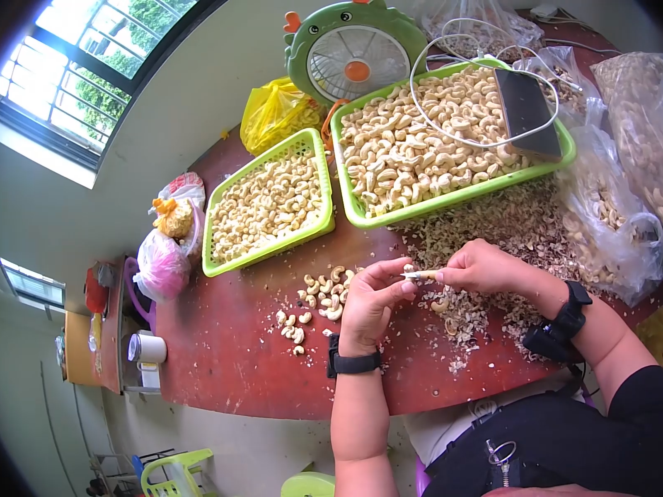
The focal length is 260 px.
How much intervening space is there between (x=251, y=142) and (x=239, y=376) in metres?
0.55

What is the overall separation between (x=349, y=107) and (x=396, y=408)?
1.681ft

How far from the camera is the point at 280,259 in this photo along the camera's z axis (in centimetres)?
51.0

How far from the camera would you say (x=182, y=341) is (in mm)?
643

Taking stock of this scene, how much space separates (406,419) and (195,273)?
0.67 m

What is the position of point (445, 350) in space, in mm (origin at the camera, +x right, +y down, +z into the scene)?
(158, 140, 308)

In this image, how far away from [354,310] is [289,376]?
0.725 ft

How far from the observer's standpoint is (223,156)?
2.680ft

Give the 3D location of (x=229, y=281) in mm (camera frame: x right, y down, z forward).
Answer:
(-246, 76, 578)

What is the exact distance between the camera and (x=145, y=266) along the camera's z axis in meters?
0.55

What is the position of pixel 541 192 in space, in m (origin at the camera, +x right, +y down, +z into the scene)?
(0.293, -0.084, 0.262)

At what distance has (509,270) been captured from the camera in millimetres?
227

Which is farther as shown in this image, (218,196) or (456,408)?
(218,196)

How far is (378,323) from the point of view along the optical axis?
307mm

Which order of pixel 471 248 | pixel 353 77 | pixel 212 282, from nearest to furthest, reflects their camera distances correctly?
pixel 471 248
pixel 353 77
pixel 212 282

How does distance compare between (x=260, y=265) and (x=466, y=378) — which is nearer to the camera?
(x=466, y=378)

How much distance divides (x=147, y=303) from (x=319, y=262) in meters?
1.58

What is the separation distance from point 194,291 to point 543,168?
2.686ft

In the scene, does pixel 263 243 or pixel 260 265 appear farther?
pixel 260 265

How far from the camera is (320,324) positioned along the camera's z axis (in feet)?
1.37

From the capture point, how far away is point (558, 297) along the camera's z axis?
0.19 metres

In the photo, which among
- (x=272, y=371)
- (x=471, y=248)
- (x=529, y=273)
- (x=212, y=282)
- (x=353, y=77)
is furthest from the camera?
(x=212, y=282)

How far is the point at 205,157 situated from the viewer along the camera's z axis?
35.10 inches
